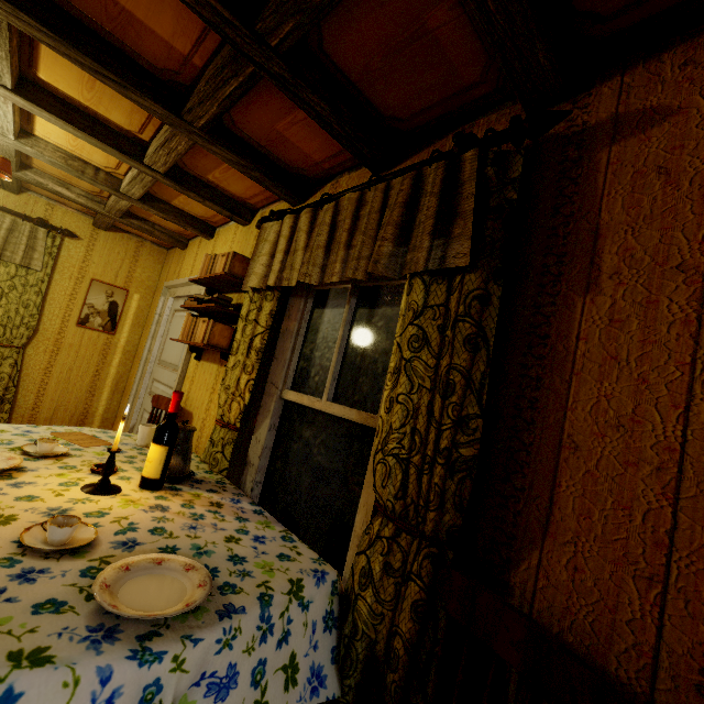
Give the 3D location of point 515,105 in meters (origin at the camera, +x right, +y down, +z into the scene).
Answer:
(0.69, -1.04, 1.49)

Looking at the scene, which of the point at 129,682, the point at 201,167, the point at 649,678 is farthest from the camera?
the point at 201,167

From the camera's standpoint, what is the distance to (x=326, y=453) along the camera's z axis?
72.9 inches

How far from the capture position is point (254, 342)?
2.23 meters

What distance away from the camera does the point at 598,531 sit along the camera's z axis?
3.13 ft

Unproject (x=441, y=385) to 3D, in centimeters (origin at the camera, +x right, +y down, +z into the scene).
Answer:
(31, 12, 121)

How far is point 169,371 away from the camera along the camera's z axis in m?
3.87

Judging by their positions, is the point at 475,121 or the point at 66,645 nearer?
the point at 66,645

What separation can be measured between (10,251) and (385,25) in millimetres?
4616

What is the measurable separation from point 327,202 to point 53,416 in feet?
14.9

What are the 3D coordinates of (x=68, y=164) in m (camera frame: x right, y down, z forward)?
(-2.36, -1.57, 2.94)

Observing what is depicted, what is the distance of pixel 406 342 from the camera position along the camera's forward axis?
1.34 m

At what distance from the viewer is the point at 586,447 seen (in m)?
1.02

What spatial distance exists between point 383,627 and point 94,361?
194 inches

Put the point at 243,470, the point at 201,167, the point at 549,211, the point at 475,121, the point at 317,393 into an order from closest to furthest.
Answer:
the point at 549,211 < the point at 475,121 < the point at 317,393 < the point at 243,470 < the point at 201,167

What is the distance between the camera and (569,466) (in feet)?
3.40

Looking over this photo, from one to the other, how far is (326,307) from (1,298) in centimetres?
406

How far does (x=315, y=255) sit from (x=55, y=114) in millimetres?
1987

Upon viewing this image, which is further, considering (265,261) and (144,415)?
(144,415)

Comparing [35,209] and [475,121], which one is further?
[35,209]

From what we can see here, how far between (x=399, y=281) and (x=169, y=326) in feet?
11.7

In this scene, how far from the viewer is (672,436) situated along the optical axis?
899 millimetres

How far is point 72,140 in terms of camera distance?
2.73 m
